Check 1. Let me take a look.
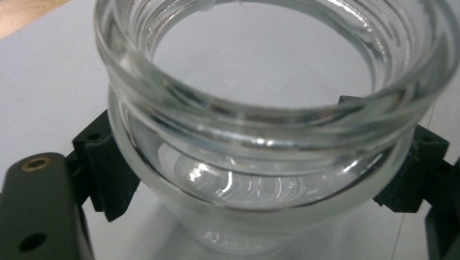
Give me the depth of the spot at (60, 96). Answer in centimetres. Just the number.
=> 16.1
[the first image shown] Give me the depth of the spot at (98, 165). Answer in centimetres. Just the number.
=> 7.4
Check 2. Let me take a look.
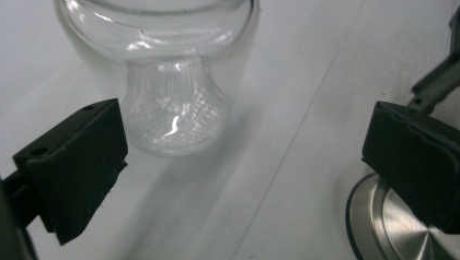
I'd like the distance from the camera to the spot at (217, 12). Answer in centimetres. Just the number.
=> 20.4
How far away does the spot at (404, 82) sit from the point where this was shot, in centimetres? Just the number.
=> 20.2
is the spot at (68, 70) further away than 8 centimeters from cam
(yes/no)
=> yes
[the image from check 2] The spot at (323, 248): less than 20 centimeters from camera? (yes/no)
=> yes
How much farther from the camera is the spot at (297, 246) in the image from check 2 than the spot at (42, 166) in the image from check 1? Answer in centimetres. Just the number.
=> 6.1
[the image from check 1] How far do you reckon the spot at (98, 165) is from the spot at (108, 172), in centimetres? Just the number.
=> 0.4
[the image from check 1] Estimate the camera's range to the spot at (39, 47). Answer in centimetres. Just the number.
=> 18.6
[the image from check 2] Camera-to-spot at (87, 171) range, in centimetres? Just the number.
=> 6.6
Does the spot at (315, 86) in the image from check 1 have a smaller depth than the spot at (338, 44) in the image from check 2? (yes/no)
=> yes
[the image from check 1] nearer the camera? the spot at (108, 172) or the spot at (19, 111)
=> spot at (108, 172)
